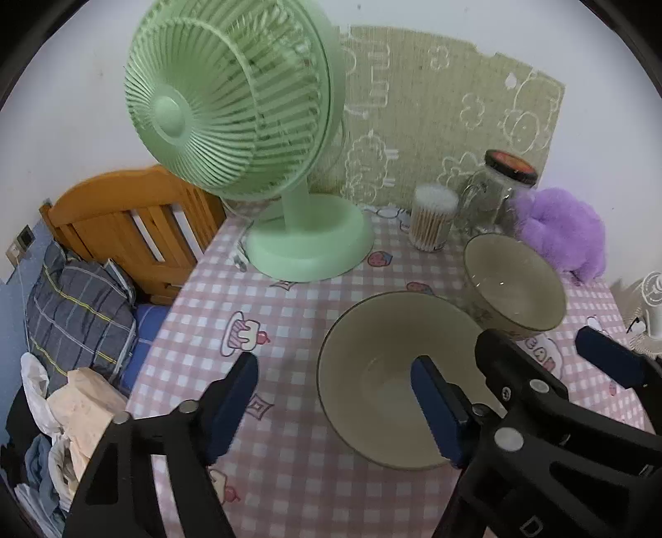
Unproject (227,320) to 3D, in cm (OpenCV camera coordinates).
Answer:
(-11.7, 3.4, 26.2)

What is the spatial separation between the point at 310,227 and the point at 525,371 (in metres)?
0.29

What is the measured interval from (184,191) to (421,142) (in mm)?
400

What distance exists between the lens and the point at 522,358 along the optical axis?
69 mm

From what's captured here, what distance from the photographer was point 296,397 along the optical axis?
209 mm

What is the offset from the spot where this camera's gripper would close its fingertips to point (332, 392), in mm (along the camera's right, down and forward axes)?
(-1, 31, 22)

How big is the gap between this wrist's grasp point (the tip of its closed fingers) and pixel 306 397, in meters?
0.10

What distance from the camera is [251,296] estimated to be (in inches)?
11.12

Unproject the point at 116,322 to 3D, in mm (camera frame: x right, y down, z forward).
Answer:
(-626, 94, 530)

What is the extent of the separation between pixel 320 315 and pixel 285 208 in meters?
0.14

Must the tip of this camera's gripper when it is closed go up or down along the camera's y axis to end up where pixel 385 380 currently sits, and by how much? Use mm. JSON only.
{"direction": "down", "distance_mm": 38}

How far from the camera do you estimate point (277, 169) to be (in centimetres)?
16.5

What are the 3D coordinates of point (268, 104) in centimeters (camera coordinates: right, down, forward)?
(-3.7, -10.4, 11.2)

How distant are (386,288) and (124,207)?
601 millimetres

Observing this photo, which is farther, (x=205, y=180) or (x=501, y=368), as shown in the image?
(x=205, y=180)

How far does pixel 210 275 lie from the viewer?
0.999 ft

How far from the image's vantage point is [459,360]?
0.563 ft

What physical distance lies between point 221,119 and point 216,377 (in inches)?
8.63

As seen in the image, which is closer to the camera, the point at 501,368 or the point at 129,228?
the point at 501,368

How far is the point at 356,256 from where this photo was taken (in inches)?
12.08

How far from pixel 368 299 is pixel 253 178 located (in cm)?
12.6

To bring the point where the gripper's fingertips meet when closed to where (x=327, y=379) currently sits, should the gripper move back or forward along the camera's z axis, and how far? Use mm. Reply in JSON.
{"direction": "forward", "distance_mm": 23}

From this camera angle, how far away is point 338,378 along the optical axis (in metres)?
0.16

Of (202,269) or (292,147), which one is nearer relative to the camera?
(292,147)

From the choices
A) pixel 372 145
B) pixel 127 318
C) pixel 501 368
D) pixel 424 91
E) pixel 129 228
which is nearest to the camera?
pixel 501 368

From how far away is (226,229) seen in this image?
14.39 inches

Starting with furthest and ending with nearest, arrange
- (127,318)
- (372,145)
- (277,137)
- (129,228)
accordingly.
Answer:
(127,318) > (129,228) > (372,145) > (277,137)
